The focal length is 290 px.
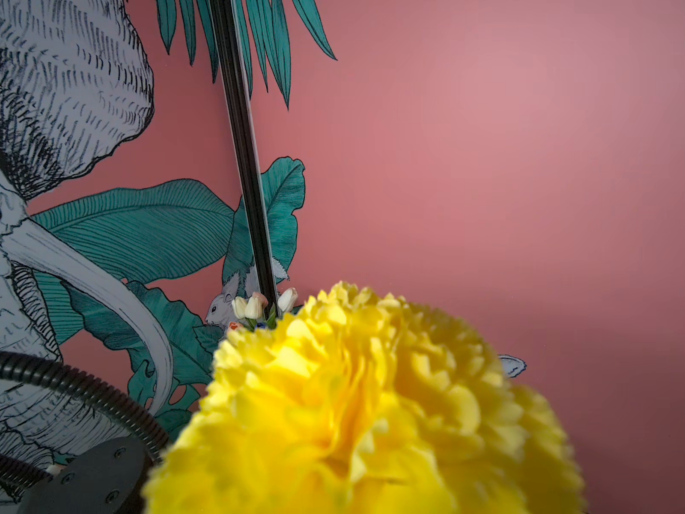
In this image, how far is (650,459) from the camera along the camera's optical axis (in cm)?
38.9

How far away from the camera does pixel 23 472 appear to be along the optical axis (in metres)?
0.164

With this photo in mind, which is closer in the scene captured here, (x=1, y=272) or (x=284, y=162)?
(x=1, y=272)

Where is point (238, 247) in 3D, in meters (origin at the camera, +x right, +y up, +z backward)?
(-0.267, 0.022, -0.728)

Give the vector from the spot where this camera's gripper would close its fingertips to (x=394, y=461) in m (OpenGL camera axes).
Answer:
(0.011, 0.018, 0.042)

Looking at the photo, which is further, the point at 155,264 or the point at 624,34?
the point at 155,264

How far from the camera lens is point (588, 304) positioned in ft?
1.254

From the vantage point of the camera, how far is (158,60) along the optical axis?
1.695 feet

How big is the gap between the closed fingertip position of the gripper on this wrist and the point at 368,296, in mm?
44

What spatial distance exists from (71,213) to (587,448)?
2.890 feet

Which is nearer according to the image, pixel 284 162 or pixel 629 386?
pixel 629 386

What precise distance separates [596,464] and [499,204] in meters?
0.396

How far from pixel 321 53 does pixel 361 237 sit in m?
0.310

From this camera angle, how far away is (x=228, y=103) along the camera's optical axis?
630 mm

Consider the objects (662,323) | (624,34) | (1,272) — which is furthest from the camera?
(1,272)

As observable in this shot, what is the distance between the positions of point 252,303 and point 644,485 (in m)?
0.656

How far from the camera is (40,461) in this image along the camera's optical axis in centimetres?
49.1

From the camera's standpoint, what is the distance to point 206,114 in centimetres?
60.2

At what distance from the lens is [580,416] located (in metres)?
0.428

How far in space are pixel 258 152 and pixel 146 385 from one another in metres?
0.542

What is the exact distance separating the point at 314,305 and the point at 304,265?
633mm

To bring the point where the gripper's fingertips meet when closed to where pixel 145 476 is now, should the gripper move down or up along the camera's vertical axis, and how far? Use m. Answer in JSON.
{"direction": "down", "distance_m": 0.069}

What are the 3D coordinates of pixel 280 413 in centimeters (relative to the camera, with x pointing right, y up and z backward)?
(-1.3, -3.0, -5.9)

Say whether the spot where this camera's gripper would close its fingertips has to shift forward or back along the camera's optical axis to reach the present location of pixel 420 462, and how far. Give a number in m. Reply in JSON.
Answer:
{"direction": "back", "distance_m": 0.042}

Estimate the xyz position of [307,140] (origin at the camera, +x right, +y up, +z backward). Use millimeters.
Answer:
(-72, 218, -581)

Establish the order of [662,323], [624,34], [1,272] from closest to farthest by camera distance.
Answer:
1. [624,34]
2. [662,323]
3. [1,272]

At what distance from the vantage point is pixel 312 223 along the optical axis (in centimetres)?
64.6
